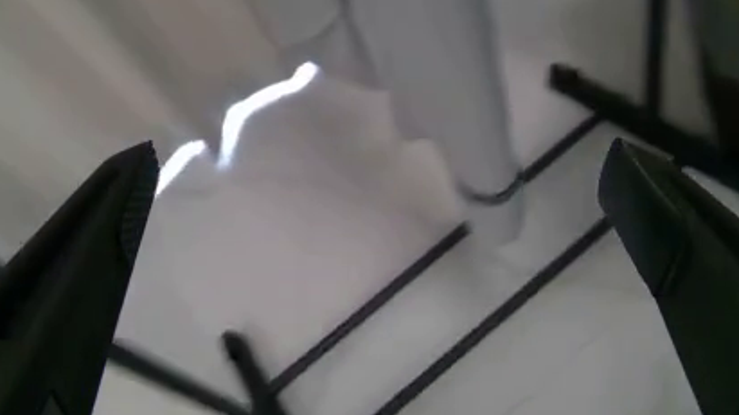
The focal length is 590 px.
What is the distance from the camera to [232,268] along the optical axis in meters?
1.016

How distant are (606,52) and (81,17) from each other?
89.0 cm

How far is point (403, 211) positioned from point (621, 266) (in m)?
0.331

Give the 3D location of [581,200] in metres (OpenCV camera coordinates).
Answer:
(0.312, -0.012, 0.886)

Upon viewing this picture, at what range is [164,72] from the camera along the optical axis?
106.0cm

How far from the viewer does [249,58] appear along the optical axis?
114.9 centimetres

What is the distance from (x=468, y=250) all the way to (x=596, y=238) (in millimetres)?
179

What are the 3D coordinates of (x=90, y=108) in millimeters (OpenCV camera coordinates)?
(-511, -181, 1026)

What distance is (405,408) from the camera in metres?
0.803

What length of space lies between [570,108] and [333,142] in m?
0.424

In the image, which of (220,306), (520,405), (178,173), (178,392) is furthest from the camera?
(178,173)

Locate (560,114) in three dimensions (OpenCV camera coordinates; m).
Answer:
(0.313, -0.156, 0.979)

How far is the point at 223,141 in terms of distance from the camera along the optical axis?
1202mm

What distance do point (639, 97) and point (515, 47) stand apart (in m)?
0.250

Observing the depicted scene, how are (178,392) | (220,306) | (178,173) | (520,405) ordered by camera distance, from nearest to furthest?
(178,392) → (520,405) → (220,306) → (178,173)

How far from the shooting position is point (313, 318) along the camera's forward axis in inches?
35.90

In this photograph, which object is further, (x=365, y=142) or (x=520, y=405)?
(x=365, y=142)

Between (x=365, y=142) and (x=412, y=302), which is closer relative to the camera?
(x=412, y=302)

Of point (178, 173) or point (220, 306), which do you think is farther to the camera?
point (178, 173)

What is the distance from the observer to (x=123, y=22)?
960 mm

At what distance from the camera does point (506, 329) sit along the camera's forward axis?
82.0 cm

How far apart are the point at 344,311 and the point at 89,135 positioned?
589mm

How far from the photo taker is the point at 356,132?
110.4 centimetres
